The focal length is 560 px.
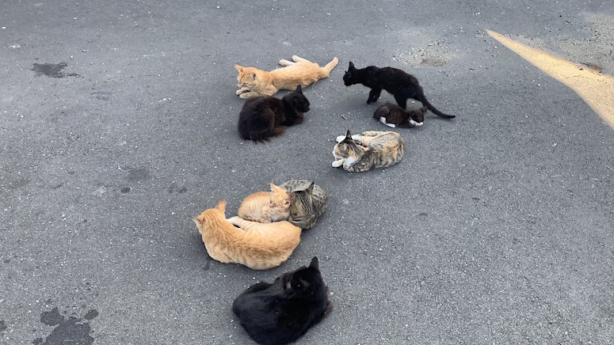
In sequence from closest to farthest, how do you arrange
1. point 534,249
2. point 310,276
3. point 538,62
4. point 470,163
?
point 310,276
point 534,249
point 470,163
point 538,62

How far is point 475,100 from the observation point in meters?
6.28

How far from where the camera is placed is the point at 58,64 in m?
6.53

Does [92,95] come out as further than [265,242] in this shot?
Yes

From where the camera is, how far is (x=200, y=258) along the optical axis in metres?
4.41

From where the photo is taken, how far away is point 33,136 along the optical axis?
5.54 metres

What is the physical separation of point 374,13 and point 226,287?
16.6 feet

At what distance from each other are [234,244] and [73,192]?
1.73m

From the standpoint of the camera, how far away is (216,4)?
309 inches

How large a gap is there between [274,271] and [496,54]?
4612mm

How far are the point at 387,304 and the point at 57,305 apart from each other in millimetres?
2318

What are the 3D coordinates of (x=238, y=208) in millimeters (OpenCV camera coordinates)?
(-563, 300, 4729)

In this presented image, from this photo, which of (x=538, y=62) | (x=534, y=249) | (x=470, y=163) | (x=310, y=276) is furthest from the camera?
(x=538, y=62)

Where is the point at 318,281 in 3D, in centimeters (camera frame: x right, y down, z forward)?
(9, 75, 385)

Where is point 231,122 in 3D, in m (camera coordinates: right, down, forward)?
(-0.77, -0.52, 5.80)

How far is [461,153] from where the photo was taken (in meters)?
5.53

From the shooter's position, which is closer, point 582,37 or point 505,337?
point 505,337

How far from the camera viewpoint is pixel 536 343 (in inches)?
151

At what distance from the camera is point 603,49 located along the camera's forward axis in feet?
24.2

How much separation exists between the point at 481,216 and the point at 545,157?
48.9 inches

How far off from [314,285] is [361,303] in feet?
1.60

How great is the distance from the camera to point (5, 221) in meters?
4.68
